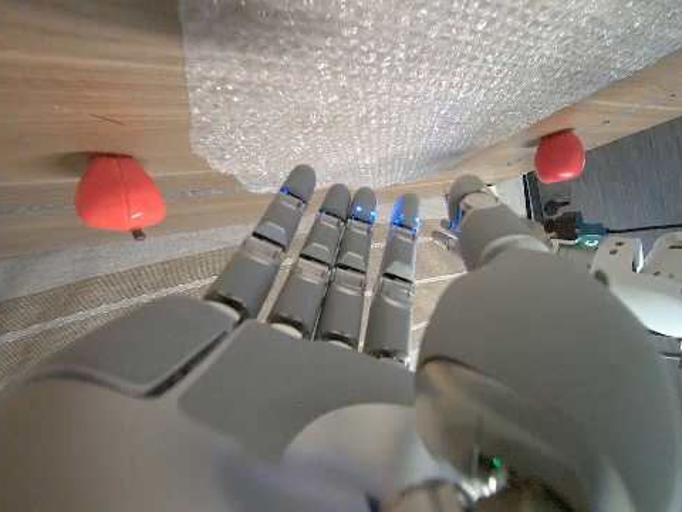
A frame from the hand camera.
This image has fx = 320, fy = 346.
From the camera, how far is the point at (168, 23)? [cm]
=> 16.3 cm
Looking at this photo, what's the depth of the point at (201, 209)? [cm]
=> 52.3 cm
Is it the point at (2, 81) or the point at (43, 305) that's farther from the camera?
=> the point at (43, 305)
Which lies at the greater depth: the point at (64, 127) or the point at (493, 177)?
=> the point at (493, 177)
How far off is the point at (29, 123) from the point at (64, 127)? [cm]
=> 1.6 cm
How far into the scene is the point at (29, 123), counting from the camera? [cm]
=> 22.4 cm
